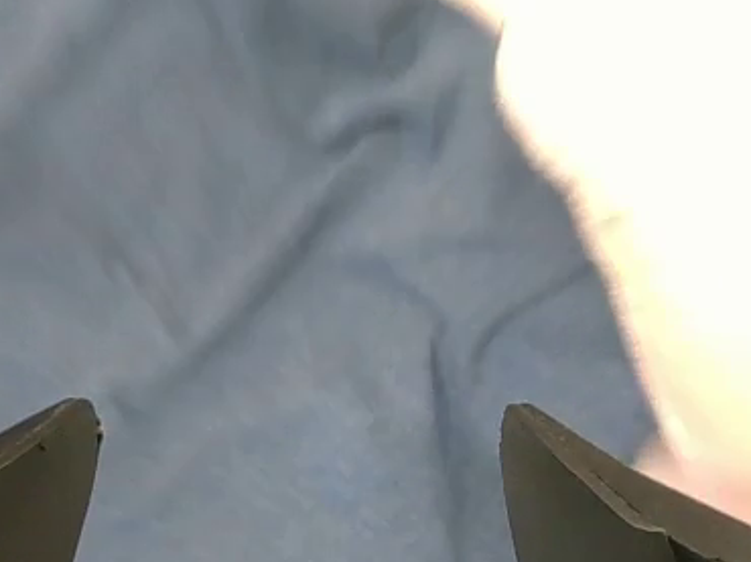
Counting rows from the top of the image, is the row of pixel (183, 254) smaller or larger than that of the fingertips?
smaller
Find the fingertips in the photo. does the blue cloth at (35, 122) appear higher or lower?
higher
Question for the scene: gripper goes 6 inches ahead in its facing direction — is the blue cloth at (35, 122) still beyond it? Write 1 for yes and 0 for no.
1
